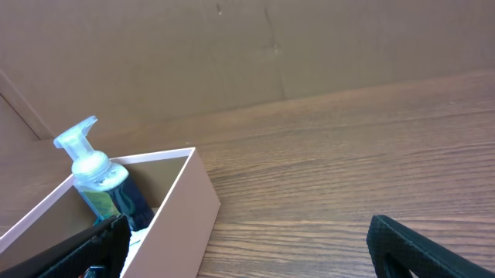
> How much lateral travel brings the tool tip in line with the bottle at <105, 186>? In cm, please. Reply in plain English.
The arm's lateral step to align the jaws with the bottle at <105, 186> is 17.3 centimetres left.
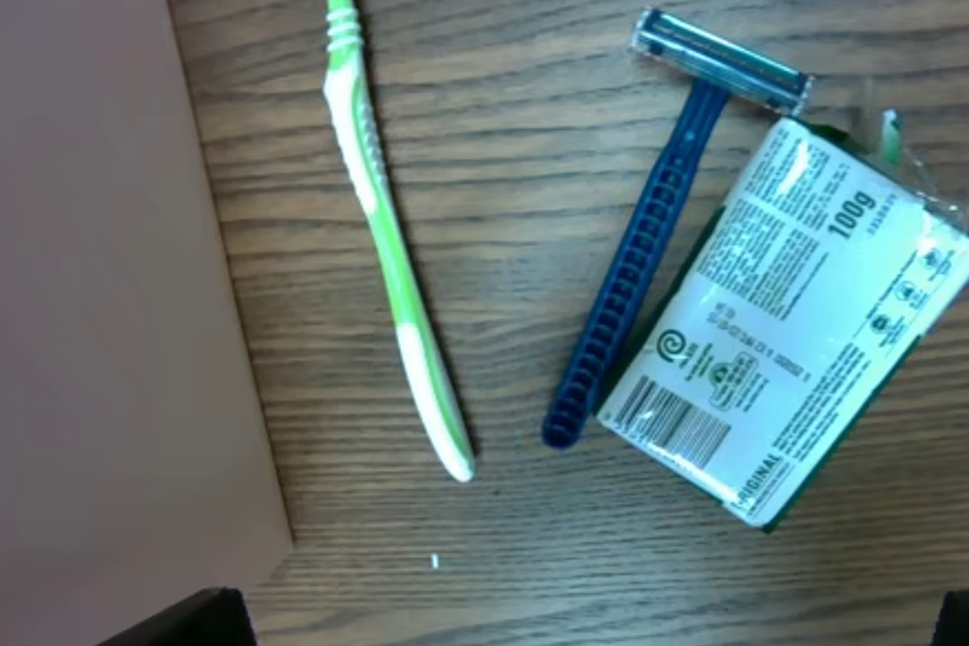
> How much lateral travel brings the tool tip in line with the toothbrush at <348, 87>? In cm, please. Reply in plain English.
The arm's lateral step to align the jaws with the toothbrush at <348, 87> is 6.1 centimetres left.
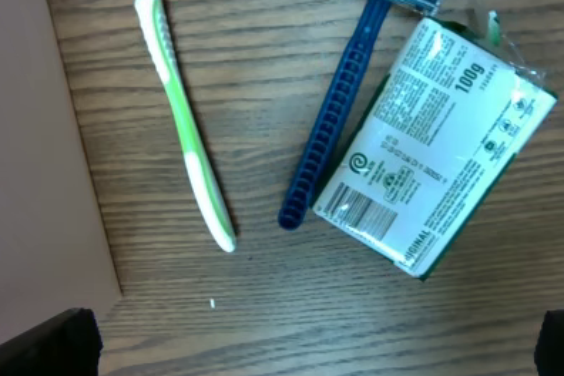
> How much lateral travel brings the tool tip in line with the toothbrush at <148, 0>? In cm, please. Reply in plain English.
The arm's lateral step to align the jaws with the toothbrush at <148, 0> is 6.7 centimetres left.
